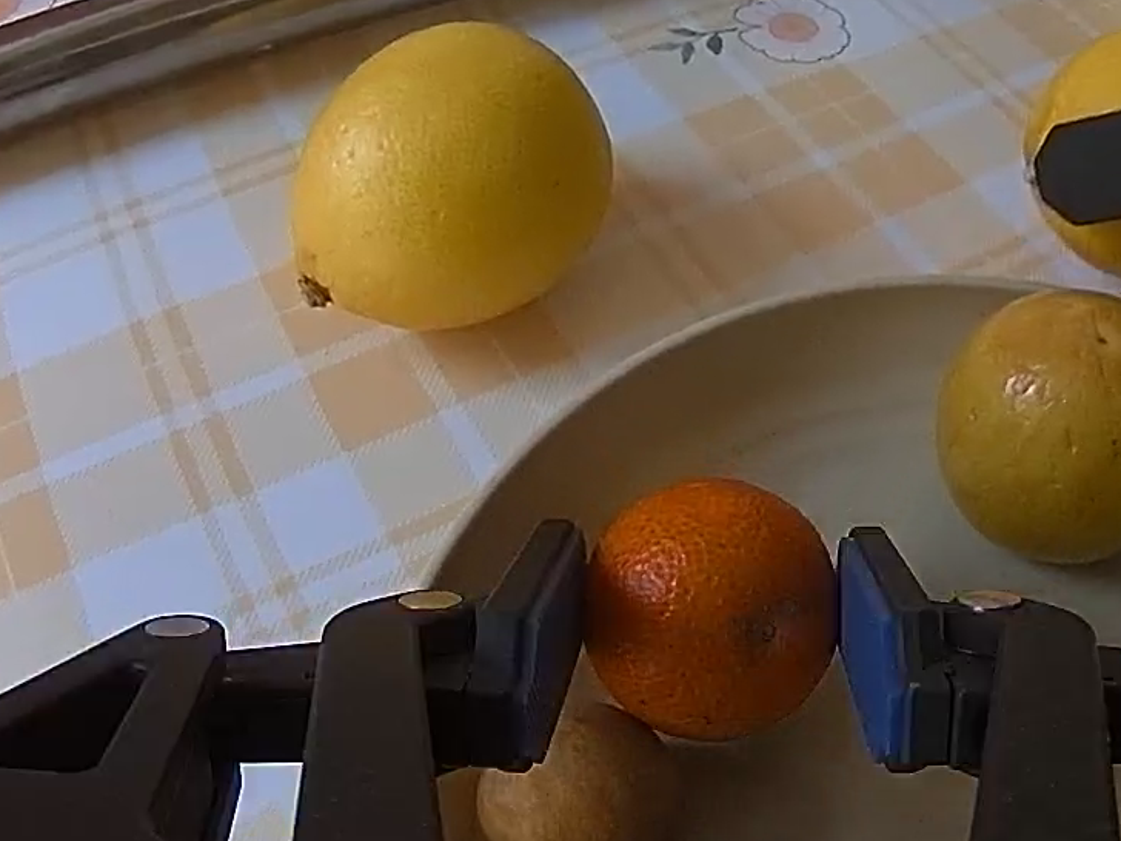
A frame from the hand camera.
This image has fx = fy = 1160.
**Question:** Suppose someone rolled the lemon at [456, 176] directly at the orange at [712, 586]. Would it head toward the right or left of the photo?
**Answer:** Right.

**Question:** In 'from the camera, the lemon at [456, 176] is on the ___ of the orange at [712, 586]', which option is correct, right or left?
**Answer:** Left.

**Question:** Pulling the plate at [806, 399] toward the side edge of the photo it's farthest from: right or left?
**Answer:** Left.

